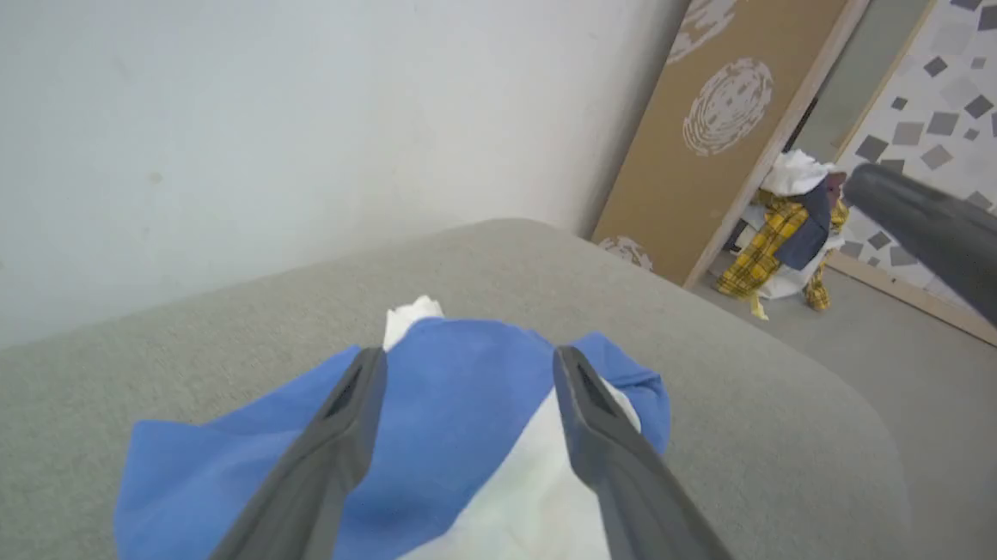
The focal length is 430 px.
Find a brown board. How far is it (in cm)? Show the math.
Location: (704, 155)
Edges: (656, 87), (768, 146)
Span in the image = sqrt((768 - 656)^2 + (146 - 87)^2) = 127 px
Physical span: about 25.7 cm
Depth = focal length * physical span / span in the image = 430 * 25.7 / 127 = 87.0 cm
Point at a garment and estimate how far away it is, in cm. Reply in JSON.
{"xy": [471, 539], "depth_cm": 14.4}
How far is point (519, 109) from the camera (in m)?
0.65
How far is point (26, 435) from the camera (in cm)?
20.8
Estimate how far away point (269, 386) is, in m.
0.26
